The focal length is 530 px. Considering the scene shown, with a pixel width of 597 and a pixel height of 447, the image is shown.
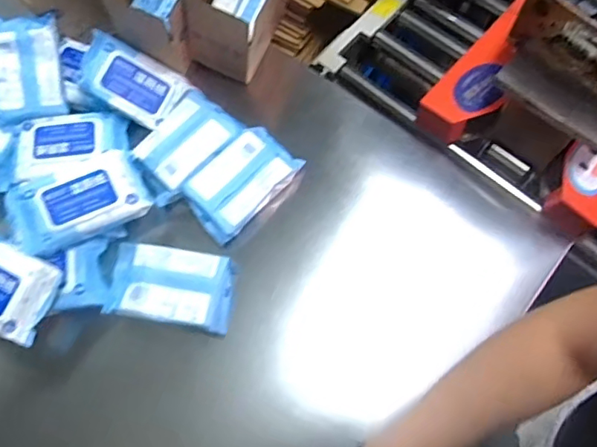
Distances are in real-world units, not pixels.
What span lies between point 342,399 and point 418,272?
0.227m

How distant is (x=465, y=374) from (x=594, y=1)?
21.43 inches

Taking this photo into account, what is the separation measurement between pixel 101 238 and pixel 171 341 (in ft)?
0.593

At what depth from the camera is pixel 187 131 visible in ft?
2.665

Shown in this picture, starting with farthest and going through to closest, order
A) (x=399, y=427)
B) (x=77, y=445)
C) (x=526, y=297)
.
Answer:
(x=526, y=297), (x=77, y=445), (x=399, y=427)

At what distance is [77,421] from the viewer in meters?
0.750

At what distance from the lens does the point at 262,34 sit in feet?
2.818

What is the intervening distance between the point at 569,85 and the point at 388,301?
41.0 cm

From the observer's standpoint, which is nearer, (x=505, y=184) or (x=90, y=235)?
(x=90, y=235)

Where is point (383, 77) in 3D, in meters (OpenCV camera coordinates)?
(0.181, -0.313, 1.146)

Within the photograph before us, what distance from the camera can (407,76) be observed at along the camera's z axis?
39.67 inches

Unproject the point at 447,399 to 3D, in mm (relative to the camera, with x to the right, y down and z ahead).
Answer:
(125, 148, 452)

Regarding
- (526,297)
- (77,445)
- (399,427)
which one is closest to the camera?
(399,427)

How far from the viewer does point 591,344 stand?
40.7 centimetres

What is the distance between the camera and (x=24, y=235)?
0.750m

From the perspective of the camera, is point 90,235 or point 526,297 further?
point 526,297

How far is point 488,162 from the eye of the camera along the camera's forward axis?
877 millimetres

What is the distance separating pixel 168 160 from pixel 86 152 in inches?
5.19

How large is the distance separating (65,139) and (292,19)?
0.479m

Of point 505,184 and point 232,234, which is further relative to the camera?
point 505,184

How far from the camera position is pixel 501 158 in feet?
2.875

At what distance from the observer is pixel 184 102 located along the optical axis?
838 mm

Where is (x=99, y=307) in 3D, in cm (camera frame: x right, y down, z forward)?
(-27.9, 11.7, 74.2)
